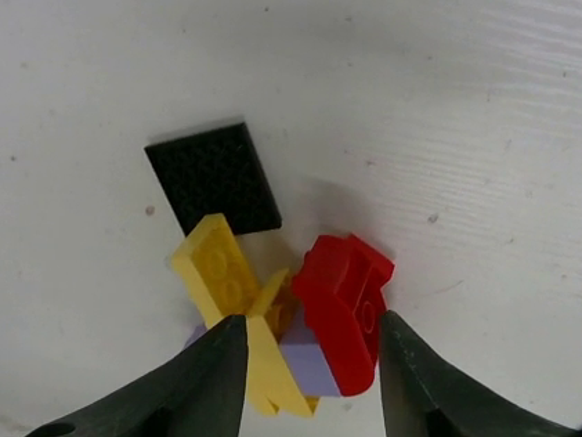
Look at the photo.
**Question:** What's the z-distance of the spot at 338,35 from the camera in mm? Answer in JSON.
**Answer:** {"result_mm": 196}

**Question:** What's the depth of the spot at 408,29 in this frame in mm? Answer in JSON.
**Answer:** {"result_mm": 188}

**Question:** Which object, the spot at 173,403 or the spot at 50,212, has more distance to the camera? Answer in JSON.
**Answer:** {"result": "spot at 50,212"}

**Question:** How much distance separates the camera from the spot at 44,31 in mm? Answer in JSON.
**Answer:** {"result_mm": 229}

**Question:** How far is the spot at 173,403 to the spot at 354,281 in mm? Answer in JSON.
**Answer:** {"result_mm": 132}

**Question:** Tell me if the spot at 354,281 is beyond 500 mm from the camera. Answer in JSON.
**Answer:** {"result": false}

